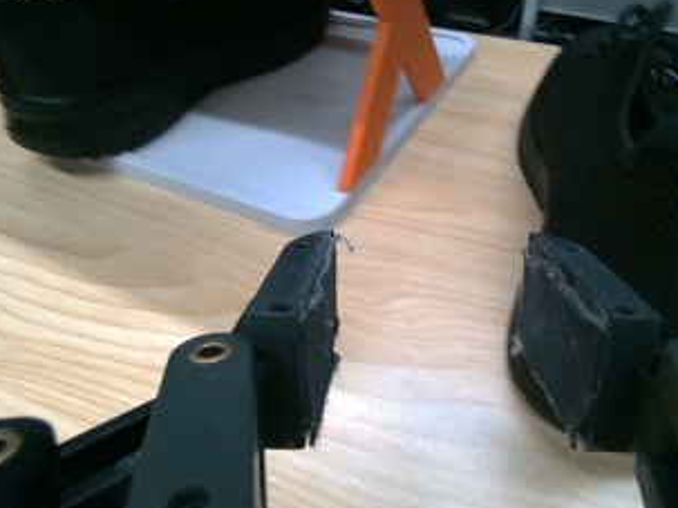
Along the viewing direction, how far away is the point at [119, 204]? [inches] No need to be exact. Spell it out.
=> Twelve inches.
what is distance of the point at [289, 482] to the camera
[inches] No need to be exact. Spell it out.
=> Seven inches.
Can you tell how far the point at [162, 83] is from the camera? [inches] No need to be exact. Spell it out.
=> Thirteen inches.
